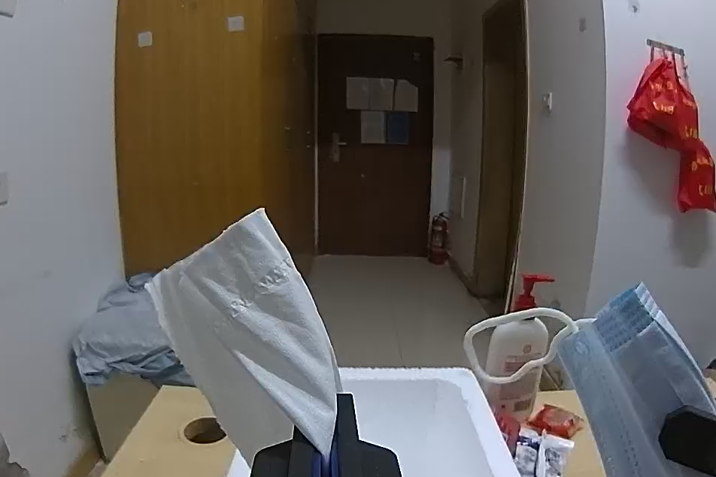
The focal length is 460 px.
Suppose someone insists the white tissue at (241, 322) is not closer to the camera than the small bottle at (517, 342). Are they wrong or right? Wrong.
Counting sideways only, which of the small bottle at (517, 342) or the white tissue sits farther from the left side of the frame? The small bottle.
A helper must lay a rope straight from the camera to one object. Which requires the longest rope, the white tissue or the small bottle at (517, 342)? The small bottle.
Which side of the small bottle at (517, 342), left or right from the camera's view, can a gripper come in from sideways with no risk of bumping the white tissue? Right.
